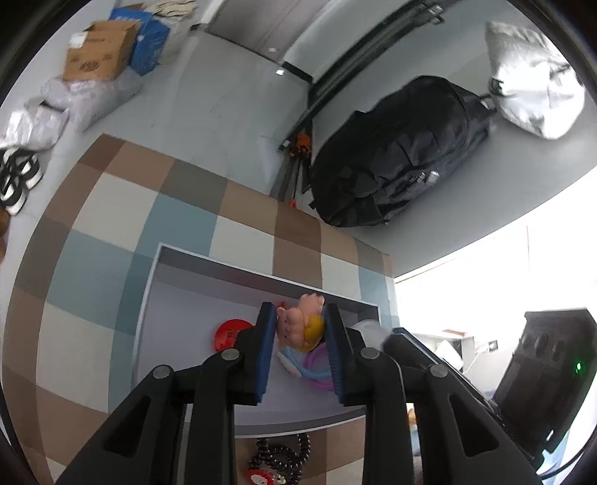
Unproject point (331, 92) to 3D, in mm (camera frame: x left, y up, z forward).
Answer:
(-134, 645, 743)

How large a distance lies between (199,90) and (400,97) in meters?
1.02

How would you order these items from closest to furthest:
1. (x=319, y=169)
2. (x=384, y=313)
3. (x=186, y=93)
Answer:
(x=384, y=313), (x=319, y=169), (x=186, y=93)

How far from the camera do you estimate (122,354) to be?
0.369 feet

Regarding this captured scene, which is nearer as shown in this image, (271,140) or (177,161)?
(177,161)

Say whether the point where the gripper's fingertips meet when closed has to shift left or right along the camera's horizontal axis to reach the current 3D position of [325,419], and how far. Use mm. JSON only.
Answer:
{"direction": "right", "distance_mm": 20}

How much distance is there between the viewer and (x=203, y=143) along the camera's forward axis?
77.8cm

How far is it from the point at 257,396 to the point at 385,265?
0.32 metres

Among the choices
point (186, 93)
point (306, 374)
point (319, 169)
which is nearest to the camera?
point (306, 374)

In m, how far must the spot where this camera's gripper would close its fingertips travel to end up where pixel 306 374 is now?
0.08

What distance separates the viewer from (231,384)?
68mm

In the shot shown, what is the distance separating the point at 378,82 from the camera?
742mm

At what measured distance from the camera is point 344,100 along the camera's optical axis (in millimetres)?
939

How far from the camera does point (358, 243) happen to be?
325 mm

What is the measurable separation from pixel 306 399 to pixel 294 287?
0.370 ft

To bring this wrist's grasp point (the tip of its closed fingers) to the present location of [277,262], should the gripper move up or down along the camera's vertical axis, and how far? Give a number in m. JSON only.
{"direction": "up", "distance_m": 0.026}

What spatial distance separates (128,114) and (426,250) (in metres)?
1.09

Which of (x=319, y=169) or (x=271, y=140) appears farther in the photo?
(x=271, y=140)

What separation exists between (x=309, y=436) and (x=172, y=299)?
0.17 meters

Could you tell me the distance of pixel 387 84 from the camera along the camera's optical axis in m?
0.69

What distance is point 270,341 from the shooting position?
3.76 inches

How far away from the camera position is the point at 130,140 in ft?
1.90

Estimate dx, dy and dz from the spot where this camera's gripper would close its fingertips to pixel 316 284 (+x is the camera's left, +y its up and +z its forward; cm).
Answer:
(-2.0, 0.3, 11.9)

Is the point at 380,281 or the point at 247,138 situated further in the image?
the point at 247,138

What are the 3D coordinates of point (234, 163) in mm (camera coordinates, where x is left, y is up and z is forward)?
(252, 360, 836)

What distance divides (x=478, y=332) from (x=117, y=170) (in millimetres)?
1899

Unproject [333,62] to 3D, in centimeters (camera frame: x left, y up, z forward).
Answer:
(-31.4, 172.5, 150.7)
